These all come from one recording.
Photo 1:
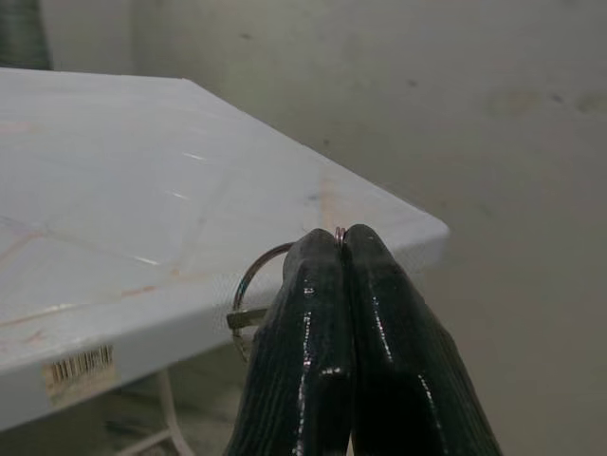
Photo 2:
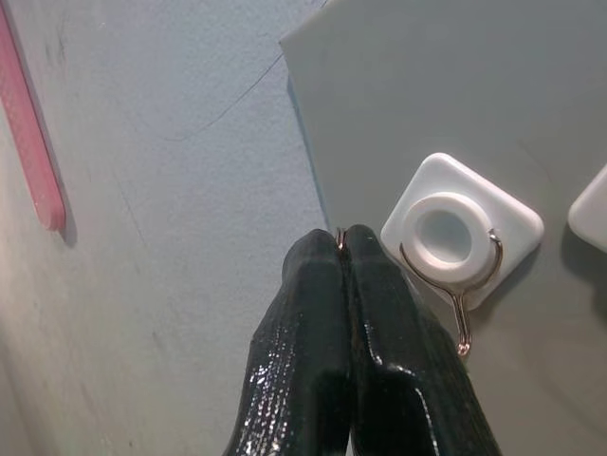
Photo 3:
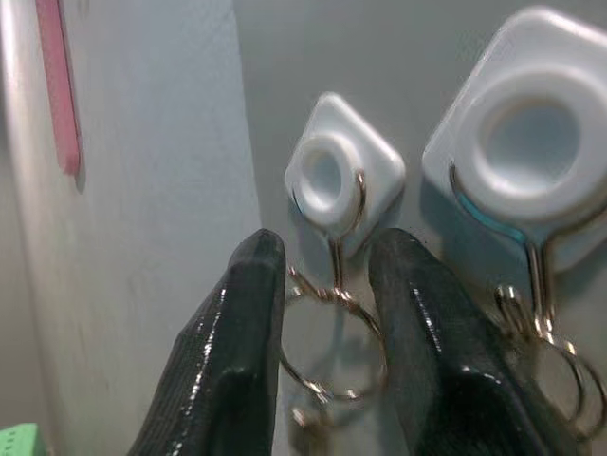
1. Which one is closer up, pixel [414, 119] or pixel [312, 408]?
Going with pixel [414, 119].
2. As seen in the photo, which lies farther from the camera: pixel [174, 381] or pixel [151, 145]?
pixel [151, 145]
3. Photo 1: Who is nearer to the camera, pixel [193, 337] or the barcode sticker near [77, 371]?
The barcode sticker near [77, 371] sits closer.
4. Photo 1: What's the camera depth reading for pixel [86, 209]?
I'd estimate 33.1 cm.
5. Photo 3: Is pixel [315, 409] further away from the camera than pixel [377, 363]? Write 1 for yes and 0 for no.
1
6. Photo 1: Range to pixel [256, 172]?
Its depth is about 47.2 cm.
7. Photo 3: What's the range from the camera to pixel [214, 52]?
Looks like 17.7 cm.
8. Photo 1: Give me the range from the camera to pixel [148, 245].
Pixel [148, 245] sits about 29.6 cm away.
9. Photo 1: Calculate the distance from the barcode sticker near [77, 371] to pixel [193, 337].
I get 6.5 cm.
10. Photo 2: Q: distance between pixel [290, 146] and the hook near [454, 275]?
I'd say 8.5 cm.
